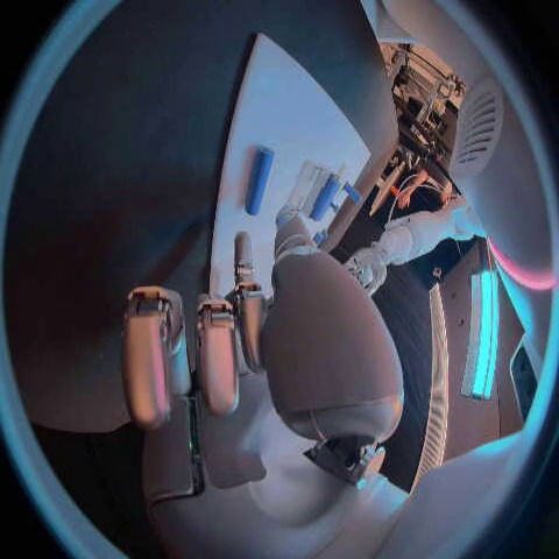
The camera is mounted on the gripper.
The point at x=404, y=292 has a depth from the camera of 1.58 metres.
Depth comparison of the point at x=197, y=204 and the point at x=412, y=325: the farther is the point at x=412, y=325.
From the viewpoint of this photo, the point at x=320, y=228 is 0.38 metres away.
The point at x=223, y=228 is at a depth of 0.15 metres.
As the crow flies, the rod @ x=260, y=179 to the point at x=197, y=204 is 0.05 metres.
